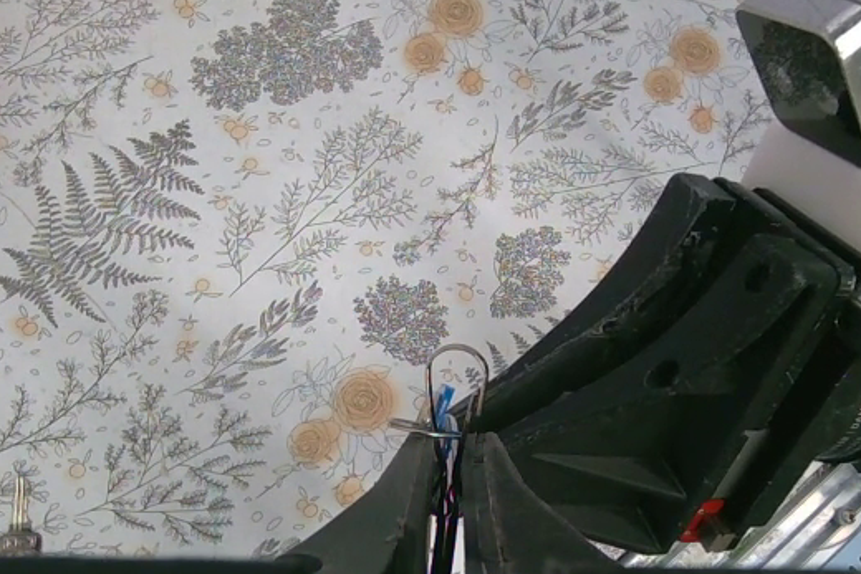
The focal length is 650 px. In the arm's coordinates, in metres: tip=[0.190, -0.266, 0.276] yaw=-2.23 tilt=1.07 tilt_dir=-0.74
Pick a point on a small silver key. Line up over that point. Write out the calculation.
Small silver key: at (19, 540)
Going straight down, the gripper lands at: (391, 472)
Offset right in the image ≈ -0.216 m
Offset up in the image ≈ -0.041 m
Image right, in the arm's axes = (cos(yaw), sin(yaw)) = (cos(-2.23), sin(-2.23)) = (-0.612, -0.790)
Image up, in the arm's axes = (-sin(yaw), cos(yaw)) = (0.790, -0.612)
Move = offset right × image right + offset up × image up = -0.216 × (-0.612, -0.790) + (-0.041) × (0.790, -0.612) = (0.100, 0.196) m
Goal = tip + move = (0.190, -0.266) + (0.100, 0.196) = (0.290, -0.070) m
Length of the move = √(0.100² + 0.196²) = 0.220 m
Lined up before the move (within 0.02 m)? 0.220 ≥ 0.02, so no
